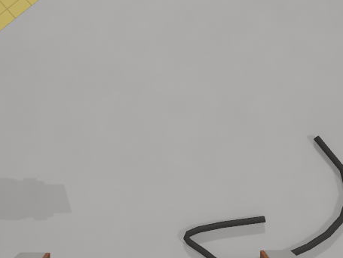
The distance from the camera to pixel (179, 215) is 19cm.
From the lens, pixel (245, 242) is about 19cm away.
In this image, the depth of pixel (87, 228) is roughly 19cm.
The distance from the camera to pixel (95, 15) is 21cm.
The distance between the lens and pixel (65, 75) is 20cm.
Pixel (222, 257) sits 19cm from the camera.
